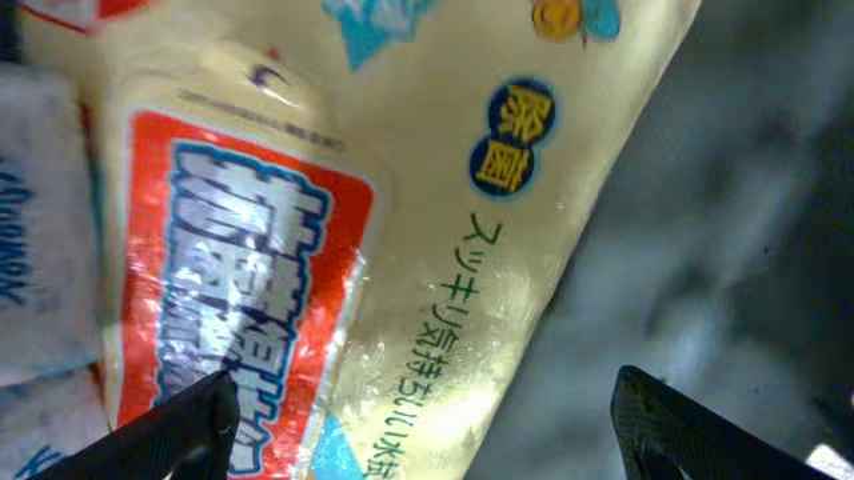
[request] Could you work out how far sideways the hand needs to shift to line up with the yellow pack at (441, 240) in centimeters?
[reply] right by 0.4
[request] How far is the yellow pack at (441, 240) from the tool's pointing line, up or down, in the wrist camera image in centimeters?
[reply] up by 2.9
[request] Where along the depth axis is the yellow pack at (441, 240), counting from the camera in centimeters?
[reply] 9.7
